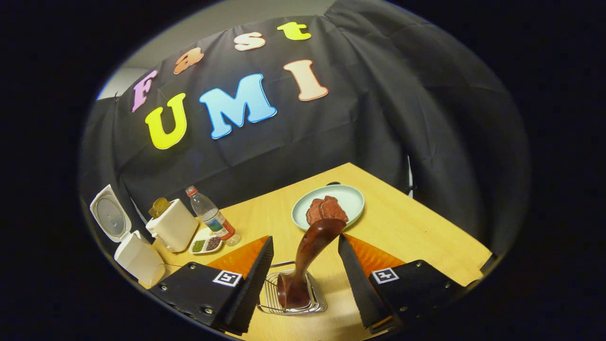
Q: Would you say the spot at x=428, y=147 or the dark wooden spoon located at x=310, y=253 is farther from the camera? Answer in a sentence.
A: Of the spot at x=428, y=147 and the dark wooden spoon located at x=310, y=253, the one sitting further away is the spot at x=428, y=147.
